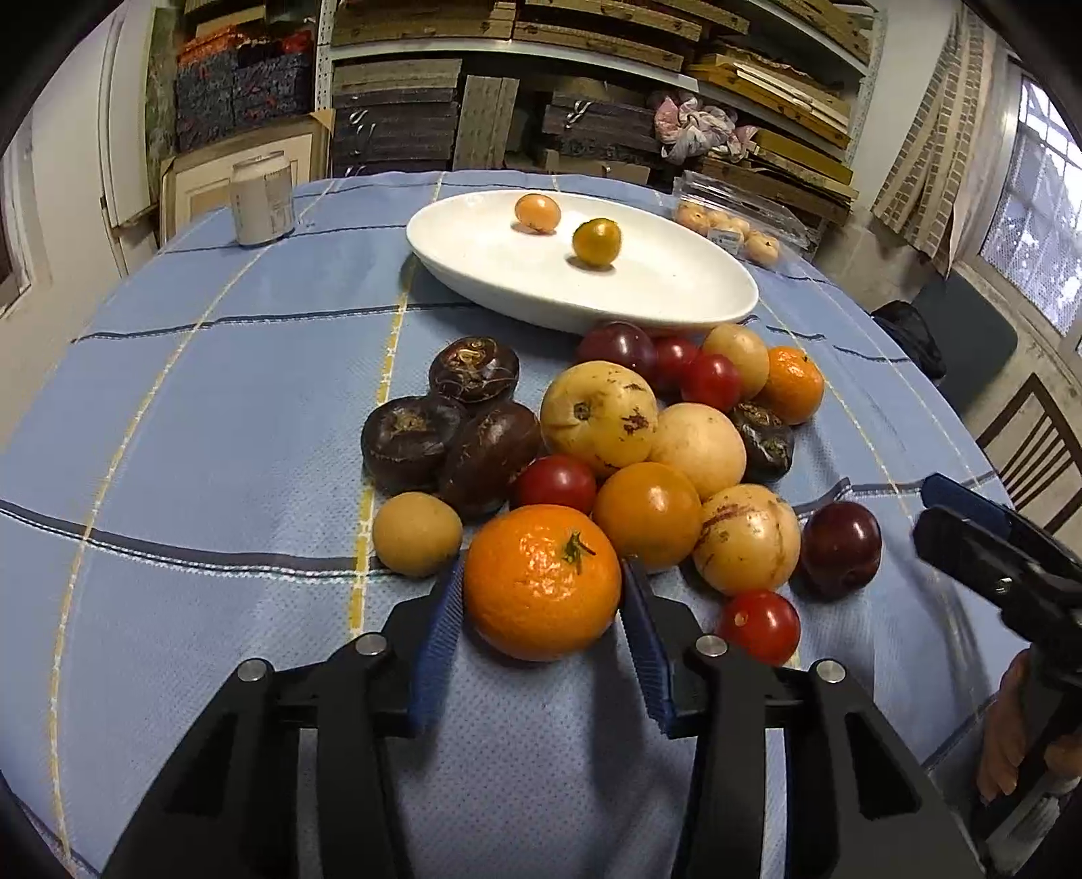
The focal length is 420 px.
**Is the breadth of the large orange mandarin smaller than 3 cm? True or false?**
False

**Estimate the distance from the camera to the blue checked tablecloth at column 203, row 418. [centimeters] Answer in a sentence.**
I'd estimate 16 cm.

**What's the straight distance from the blue checked tablecloth at column 203, row 418 over to the large orange mandarin at column 542, row 594? [centimeters] Tell me briefly.**
Estimated: 19 cm.

**The small orange fruit at column 537, row 212 is how far from the pale can at column 263, row 200? [centimeters] Answer in a sentence.**
It comes to 26 cm.

